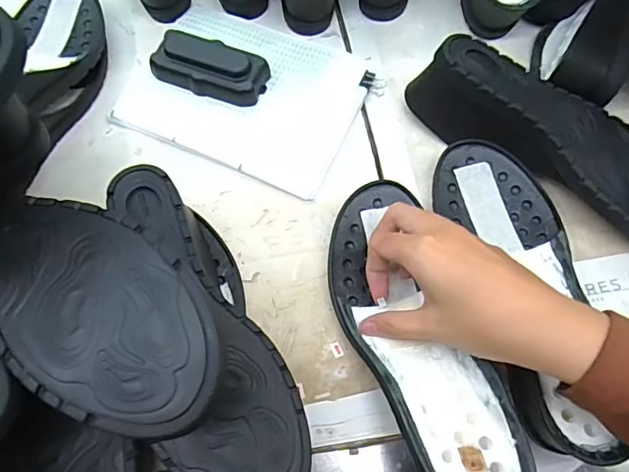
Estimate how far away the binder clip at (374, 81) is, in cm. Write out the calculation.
Endpoints: (361, 77), (385, 89)
Actual size ≈ 2.5 cm
Apparent size = √((385 - 361)² + (89 - 77)²) = 27 px
Focal length ≈ 490 px
Depth = focal length · actual size / apparent size = 490 · 2.5 / 27 = 45.4 cm
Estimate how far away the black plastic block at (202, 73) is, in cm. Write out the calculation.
Endpoints: (155, 51), (266, 88)
Actual size ≈ 11.0 cm
Apparent size = √((266 - 155)² + (88 - 51)²) = 117 px
Depth = focal length · actual size / apparent size = 490 · 11.0 / 117 = 46.1 cm
